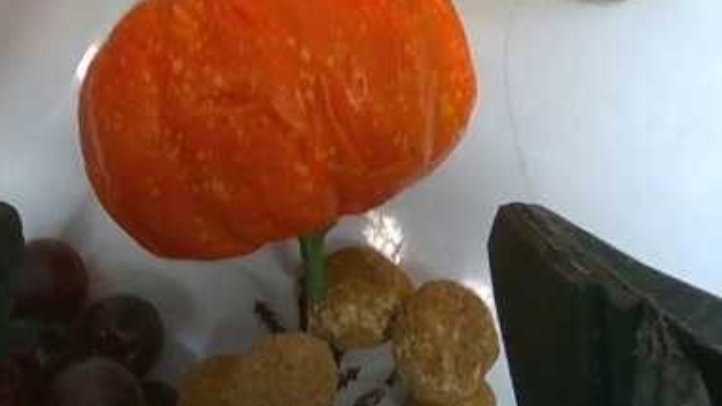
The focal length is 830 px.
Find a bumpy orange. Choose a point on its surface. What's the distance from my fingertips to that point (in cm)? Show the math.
Where the fingertips would meet: at (252, 219), depth ≈ 14.9 cm
Bumpy orange: at (277, 88), depth ≈ 13.1 cm
Ahead = object depth - fingertip depth = 13.1 - 14.9 = -1.8 cm
Right of the fingertips ≈ 0.5 cm
Down from the fingertips ≈ -2.3 cm
Distance = sqrt(ahead^2 + right^2 + down^2) = sqrt((-1.8)^2 + 0.5^2 + (-2.3)^2) = 3.0 cm
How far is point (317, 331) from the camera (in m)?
0.18
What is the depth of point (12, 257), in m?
0.14
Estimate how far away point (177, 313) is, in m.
0.20
